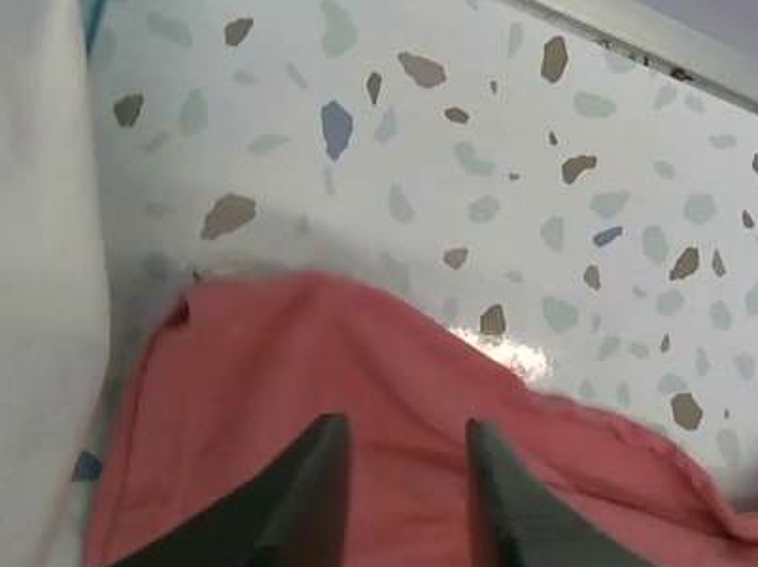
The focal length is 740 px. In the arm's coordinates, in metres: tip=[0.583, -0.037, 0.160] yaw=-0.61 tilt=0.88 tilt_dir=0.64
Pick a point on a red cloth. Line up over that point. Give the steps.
Red cloth: pixel (252, 358)
Spot straight below the gripper: (293, 366)
Offset right in the picture ≈ -0.014 m
Offset up in the picture ≈ 0.003 m
Picture right, in the arm's axes = (cos(yaw), sin(yaw)) = (cos(-0.61), sin(-0.61)) = (0.820, -0.573)
Picture up, in the arm's axes = (-sin(yaw), cos(yaw)) = (0.573, 0.820)
Move = offset right × picture right + offset up × picture up = -0.014 × (0.820, -0.573) + 0.003 × (0.573, 0.820) = (-0.010, 0.010) m
Target = tip + move = (0.583, -0.037) + (-0.010, 0.010) = (0.573, -0.027) m
Length of the move = √((-0.010)² + 0.010²) = 0.014 m
Lined up already (within 0.02 m)? 0.014 < 0.02, so yes
